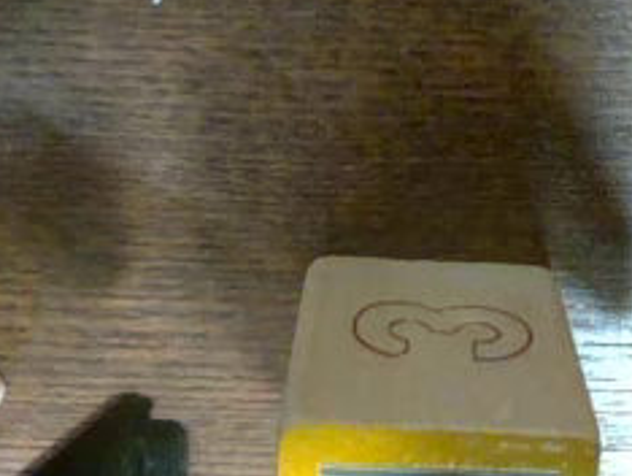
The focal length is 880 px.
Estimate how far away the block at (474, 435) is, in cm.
8.4
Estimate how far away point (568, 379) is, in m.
0.09
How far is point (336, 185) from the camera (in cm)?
10.4
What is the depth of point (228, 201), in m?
0.10
